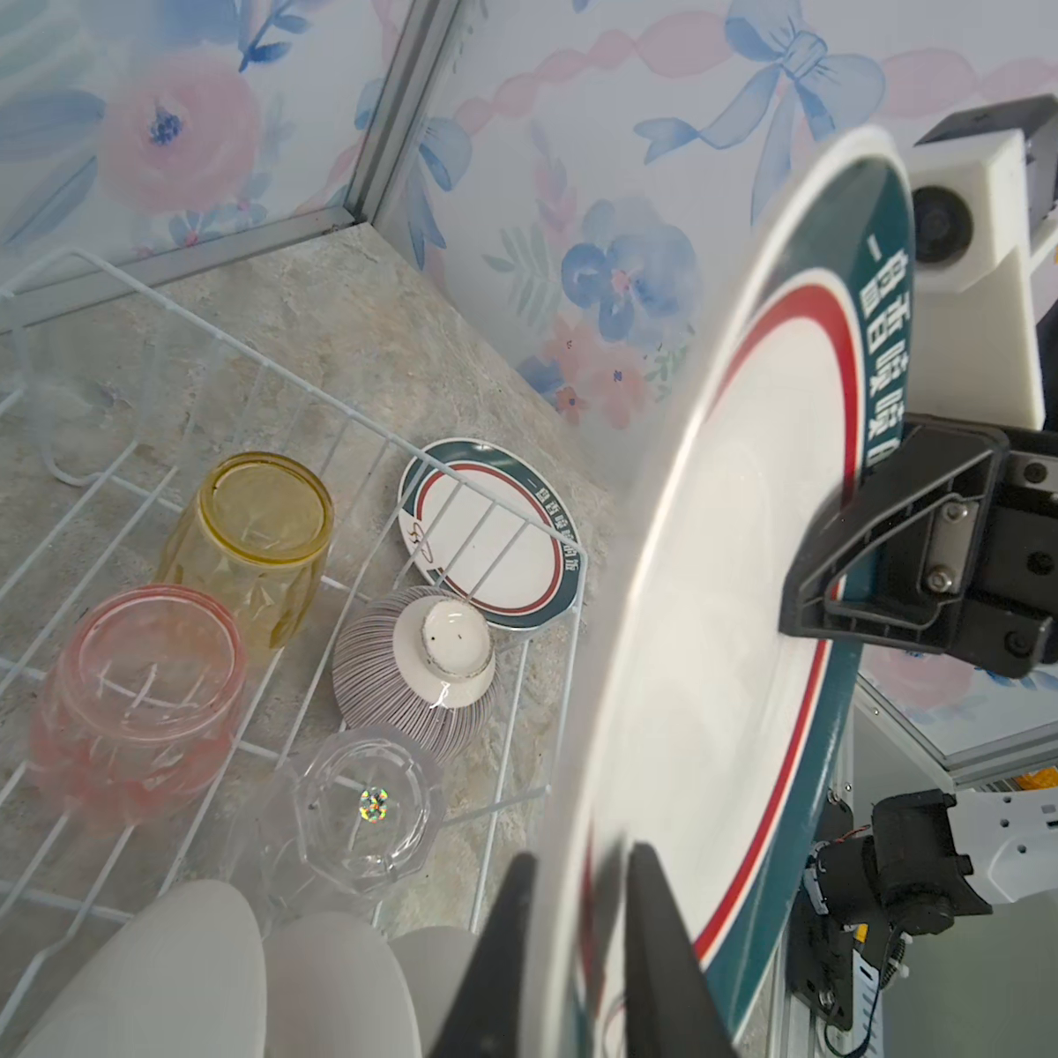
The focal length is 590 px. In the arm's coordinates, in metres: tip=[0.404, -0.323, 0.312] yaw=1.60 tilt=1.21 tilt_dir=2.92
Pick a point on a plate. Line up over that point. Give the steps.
Plate: at (531, 585)
Going straight down, the gripper lands at: (568, 887)
Error right in the picture ≈ 0.148 m (as if seen from straight overhead; perspective puts the point's pixel left of the landing spot)
Error up in the picture ≈ 0.269 m
Picture right, in the arm's axes = (cos(yaw), sin(yaw)) = (cos(1.60), sin(1.60)) = (-0.029, 1.000)
Picture up, in the arm's axes = (-sin(yaw), cos(yaw)) = (-1.000, -0.029)
Move = error right × picture right + error up × picture up = 0.148 × (-0.029, 1.000) + 0.269 × (-1.000, -0.029) = (-0.273, 0.140) m
Goal = tip + move = (0.404, -0.323) + (-0.273, 0.140) = (0.131, -0.183) m
Length of the move = √((-0.273)² + 0.140²) = 0.307 m
Lined up before moving (within 0.02 m)? 0.307 ≥ 0.02, so no
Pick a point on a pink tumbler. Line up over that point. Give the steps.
Pink tumbler: at (137, 718)
Going straight down, the gripper lands at: (568, 887)
Error right in the picture ≈ -0.075 m
Error up in the picture ≈ 0.076 m
Picture right, in the arm's axes = (cos(yaw), sin(yaw)) = (cos(1.60), sin(1.60)) = (-0.029, 1.000)
Picture up, in the arm's axes = (-sin(yaw), cos(yaw)) = (-1.000, -0.029)
Move = error right × picture right + error up × picture up = -0.075 × (-0.029, 1.000) + 0.076 × (-1.000, -0.029) = (-0.074, -0.077) m
Goal = tip + move = (0.404, -0.323) + (-0.074, -0.077) = (0.330, -0.400) m
Length of the move = √((-0.074)² + (-0.077)²) = 0.107 m
Lined up before moving (within 0.02 m)? 0.107 ≥ 0.02, so no
